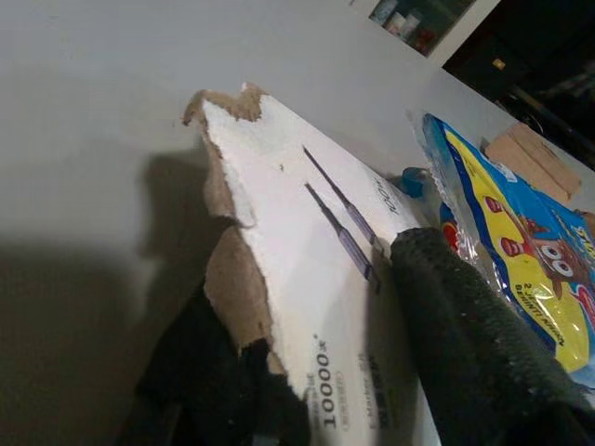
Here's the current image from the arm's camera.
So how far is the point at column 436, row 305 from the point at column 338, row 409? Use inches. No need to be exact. 1in.
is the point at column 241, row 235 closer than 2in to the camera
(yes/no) No.
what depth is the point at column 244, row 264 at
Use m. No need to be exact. 0.06m.
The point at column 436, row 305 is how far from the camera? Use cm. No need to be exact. 7cm.
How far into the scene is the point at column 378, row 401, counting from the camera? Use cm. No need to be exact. 7cm.
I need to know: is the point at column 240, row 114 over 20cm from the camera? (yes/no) No.
